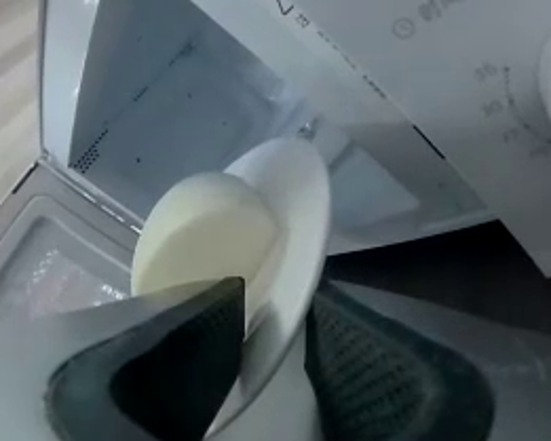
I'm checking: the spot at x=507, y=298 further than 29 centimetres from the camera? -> no
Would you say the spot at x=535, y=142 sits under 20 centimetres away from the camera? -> yes
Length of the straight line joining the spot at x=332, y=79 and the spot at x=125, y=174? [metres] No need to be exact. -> It's about 0.30 metres.
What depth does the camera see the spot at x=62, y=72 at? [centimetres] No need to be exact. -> Estimated at 16 centimetres.
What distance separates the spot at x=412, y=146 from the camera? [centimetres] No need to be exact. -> The camera is 12 centimetres from the spot at x=412, y=146.
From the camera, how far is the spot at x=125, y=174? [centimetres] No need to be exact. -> The camera is 34 centimetres from the spot at x=125, y=174.
